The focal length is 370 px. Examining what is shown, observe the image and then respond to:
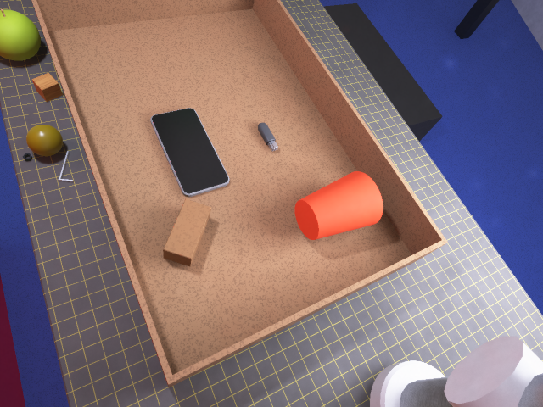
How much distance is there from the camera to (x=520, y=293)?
0.602 metres

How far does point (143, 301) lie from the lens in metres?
0.393

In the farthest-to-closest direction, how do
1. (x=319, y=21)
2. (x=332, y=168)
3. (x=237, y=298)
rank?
1. (x=319, y=21)
2. (x=332, y=168)
3. (x=237, y=298)

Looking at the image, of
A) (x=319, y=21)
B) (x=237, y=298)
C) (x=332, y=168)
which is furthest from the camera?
(x=319, y=21)

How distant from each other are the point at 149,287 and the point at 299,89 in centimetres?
44.1

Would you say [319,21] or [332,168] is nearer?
[332,168]

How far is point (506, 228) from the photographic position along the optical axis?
185.7 cm

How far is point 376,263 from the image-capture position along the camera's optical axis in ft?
1.848

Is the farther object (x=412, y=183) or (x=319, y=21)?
(x=319, y=21)

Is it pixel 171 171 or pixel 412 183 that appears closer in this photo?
pixel 171 171

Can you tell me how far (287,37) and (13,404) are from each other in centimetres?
116.9

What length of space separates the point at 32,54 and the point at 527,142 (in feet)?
8.197

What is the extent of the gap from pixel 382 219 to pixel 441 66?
7.132 ft

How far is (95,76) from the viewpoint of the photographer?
1.981ft

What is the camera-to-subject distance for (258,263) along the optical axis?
1.705ft

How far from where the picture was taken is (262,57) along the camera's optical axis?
2.352 ft

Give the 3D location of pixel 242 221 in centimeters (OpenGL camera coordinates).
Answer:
(-4.2, -2.6, -54.4)

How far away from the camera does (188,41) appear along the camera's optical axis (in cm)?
69.0

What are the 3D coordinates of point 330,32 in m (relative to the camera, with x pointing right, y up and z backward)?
(0.127, 0.368, -0.807)

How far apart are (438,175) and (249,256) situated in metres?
0.393

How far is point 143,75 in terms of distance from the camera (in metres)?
0.629

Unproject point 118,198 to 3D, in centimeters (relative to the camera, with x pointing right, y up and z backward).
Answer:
(-21.1, 0.6, -51.6)

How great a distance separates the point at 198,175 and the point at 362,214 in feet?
0.798
